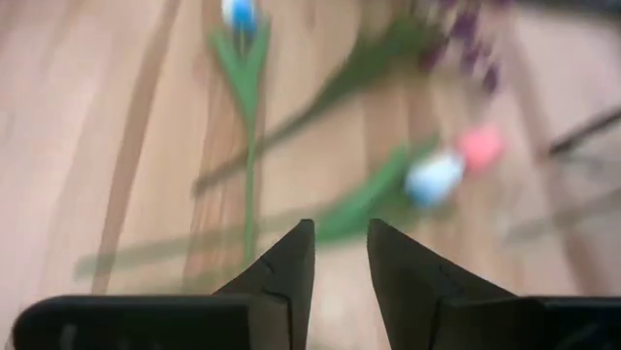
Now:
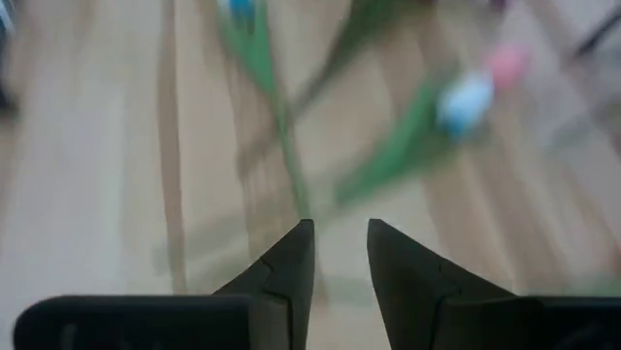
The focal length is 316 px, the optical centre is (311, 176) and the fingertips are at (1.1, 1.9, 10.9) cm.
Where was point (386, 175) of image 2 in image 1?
[342, 230]
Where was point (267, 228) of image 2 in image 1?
[209, 257]
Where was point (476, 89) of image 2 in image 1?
[448, 167]
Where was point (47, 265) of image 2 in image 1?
out of view
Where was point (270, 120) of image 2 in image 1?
[240, 148]
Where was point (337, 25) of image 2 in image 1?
[335, 66]
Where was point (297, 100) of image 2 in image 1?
[273, 133]
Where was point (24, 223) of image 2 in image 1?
out of view
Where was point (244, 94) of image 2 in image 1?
[222, 117]
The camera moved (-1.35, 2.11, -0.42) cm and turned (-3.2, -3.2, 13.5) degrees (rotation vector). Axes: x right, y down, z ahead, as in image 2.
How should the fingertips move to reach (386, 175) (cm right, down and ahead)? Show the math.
Same point in image 1: (342, 230)
Lens distortion: small
Without the rotation = (342, 230) rotated by (3.2, 3.2, -13.5) degrees = (369, 202)
Parallax in y = 202 - 175 = 27 px
Pixels from centre = 202 - 176 = 26 px
Depth = (focal length × move down - pixels from centre × move ahead) / parallax = (316 × 2.11 - 26 × (-0.42)) / 27 = (666.76 - (-10.92)) / 27 = 677.68 / 27 = 25.1 cm
Right of the camera = (x - centre x) × depth / focal length = (386 - 311) × 25.1 / 316 = 6.0 cm
Down from the camera = (y - centre y) × depth / focal length = (175 - 176) × 25.1 / 316 = -0.1 cm
From the fingertips = (right, down, depth) - fingertips = (6.0, -0.1, 25.1) - (1.1, 1.9, 10.9) = (4.9, -2.0, 14.2) cm
Would the fingertips close on that exact spot? no
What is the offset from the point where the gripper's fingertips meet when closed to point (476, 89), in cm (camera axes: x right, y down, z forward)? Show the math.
Same point in image 1: (448, 167)
Lens distortion: small
Without the rotation = (448, 167) rotated by (3.2, 3.2, -13.5) degrees = (462, 114)
Parallax in y = 114 - 89 = 25 px
Pixels from centre = 114 - 176 = -62 px
Depth = (focal length × move down - pixels from centre × move ahead) / parallax = (316 × 2.11 - (-62) × (-0.42)) / 25 = (666.76 - 26.04) / 25 = 640.72 / 25 = 25.6 cm
Right of the camera ≈ 13.6 cm
Down from the camera ≈ -7.1 cm
From the fingertips = (right, down, depth) - fingertips = (13.6, -7.1, 25.6) - (1.1, 1.9, 10.9) = (12.5, -9.0, 14.7) cm
Would the fingertips close on that exact spot? no
